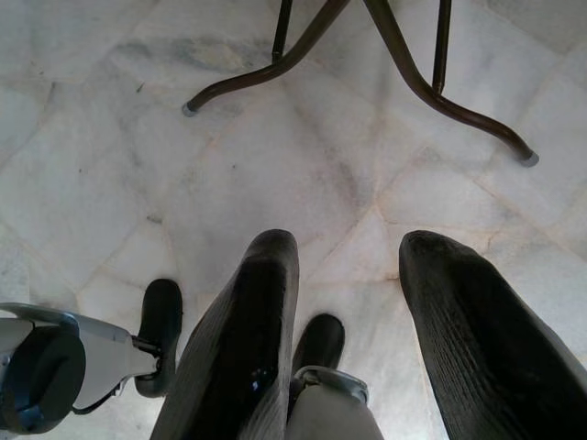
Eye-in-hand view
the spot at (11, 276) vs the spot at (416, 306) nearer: spot at (416, 306)
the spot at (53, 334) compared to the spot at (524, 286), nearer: spot at (53, 334)
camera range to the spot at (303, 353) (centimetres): 61
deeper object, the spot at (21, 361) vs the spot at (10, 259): spot at (10, 259)
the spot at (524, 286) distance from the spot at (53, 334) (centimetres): 67
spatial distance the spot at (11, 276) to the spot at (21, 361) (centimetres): 52
